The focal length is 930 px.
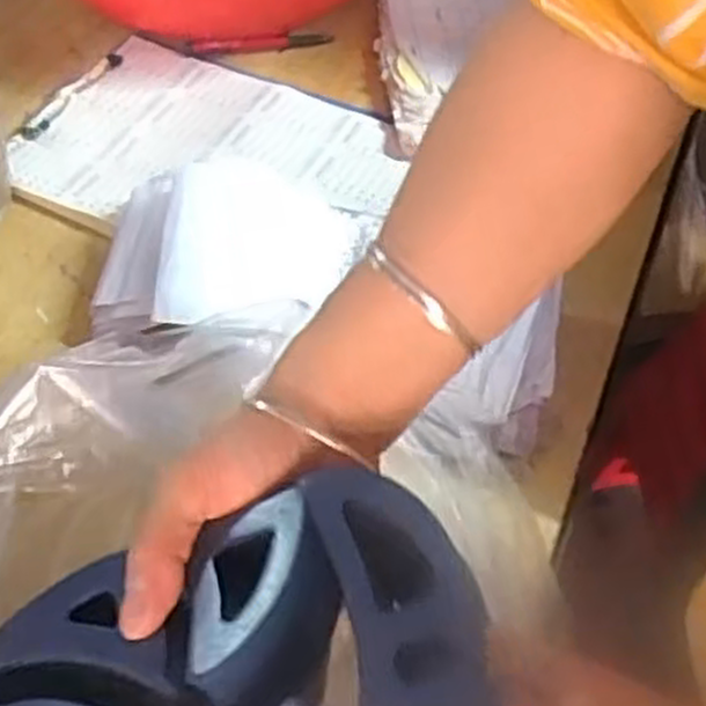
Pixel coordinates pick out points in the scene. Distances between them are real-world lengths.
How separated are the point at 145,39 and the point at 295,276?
327 millimetres

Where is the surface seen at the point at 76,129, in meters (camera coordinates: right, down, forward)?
(-0.210, -0.170, 0.678)

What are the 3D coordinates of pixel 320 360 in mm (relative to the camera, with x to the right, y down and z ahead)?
(-13, 2, 360)

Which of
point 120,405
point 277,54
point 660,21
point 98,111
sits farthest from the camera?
point 277,54

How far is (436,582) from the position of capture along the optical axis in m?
0.320

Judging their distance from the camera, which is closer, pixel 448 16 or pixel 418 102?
pixel 418 102

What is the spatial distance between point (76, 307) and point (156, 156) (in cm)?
15.1

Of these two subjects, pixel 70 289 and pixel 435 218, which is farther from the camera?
pixel 70 289

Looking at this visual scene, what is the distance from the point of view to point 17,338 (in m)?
0.566

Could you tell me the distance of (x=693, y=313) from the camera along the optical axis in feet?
3.064

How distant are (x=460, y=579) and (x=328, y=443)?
0.210ft

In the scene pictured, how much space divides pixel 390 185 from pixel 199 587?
1.341ft

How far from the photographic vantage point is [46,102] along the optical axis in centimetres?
70.6

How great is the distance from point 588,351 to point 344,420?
0.278m

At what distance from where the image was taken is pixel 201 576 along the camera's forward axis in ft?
1.067

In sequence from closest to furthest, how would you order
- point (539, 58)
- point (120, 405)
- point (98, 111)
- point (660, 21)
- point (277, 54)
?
point (660, 21) → point (539, 58) → point (120, 405) → point (98, 111) → point (277, 54)

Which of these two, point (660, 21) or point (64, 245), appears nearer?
point (660, 21)

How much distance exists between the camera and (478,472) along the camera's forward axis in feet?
1.728

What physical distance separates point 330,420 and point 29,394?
125 millimetres

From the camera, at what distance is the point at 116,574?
344 millimetres

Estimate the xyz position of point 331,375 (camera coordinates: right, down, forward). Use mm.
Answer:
(-9, 8, 356)

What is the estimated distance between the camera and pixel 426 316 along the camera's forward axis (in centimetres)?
35.0

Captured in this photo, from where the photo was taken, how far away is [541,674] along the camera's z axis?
1.275ft
